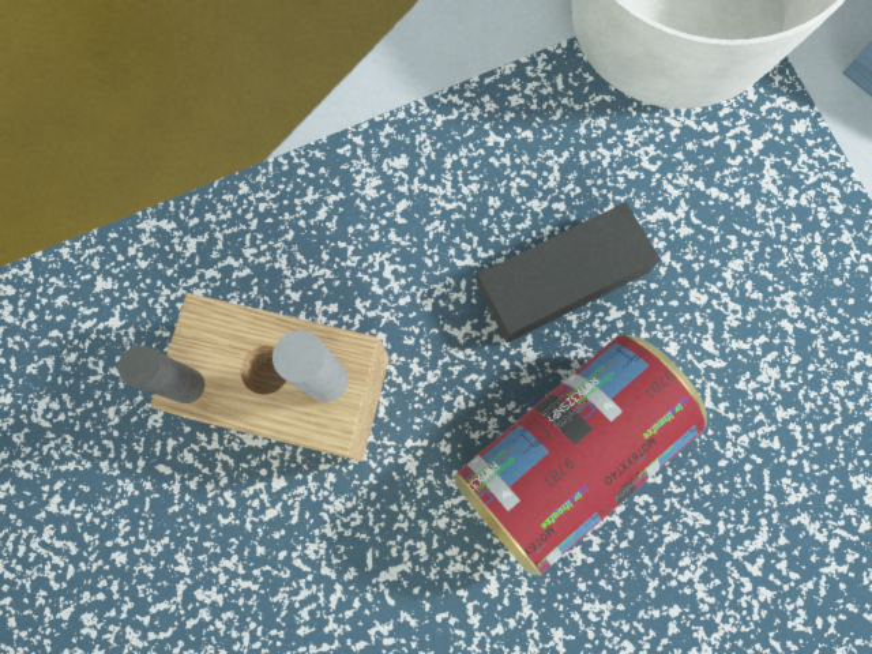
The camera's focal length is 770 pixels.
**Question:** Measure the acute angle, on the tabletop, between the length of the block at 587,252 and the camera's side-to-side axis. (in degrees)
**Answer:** 26°.

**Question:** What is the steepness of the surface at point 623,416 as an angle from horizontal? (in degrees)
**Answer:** 1°.

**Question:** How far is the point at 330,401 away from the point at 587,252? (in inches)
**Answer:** 6.6 inches.

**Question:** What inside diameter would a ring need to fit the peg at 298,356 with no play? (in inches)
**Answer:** 0.9 inches.

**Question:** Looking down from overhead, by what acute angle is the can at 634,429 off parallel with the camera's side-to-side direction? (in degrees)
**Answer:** 40°.

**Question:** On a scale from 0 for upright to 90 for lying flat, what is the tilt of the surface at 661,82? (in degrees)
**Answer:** 8°.

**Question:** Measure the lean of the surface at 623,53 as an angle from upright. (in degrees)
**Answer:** 8°.

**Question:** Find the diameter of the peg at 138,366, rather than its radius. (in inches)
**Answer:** 0.7 inches.

